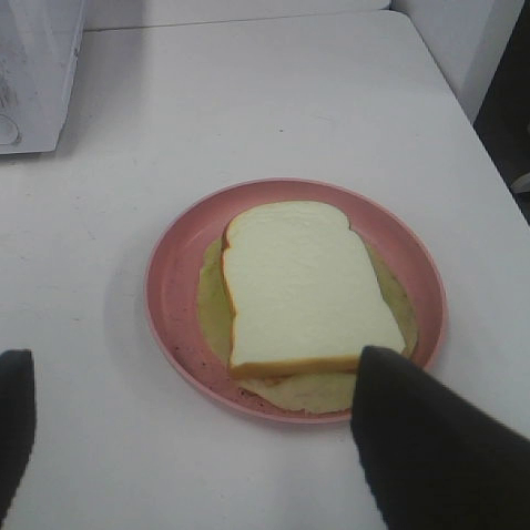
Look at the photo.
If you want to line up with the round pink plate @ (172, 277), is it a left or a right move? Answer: left
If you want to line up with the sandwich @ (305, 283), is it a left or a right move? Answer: right
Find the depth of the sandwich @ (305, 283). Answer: 0.372 meters
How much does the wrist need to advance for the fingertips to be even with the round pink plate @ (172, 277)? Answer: 0.292 meters
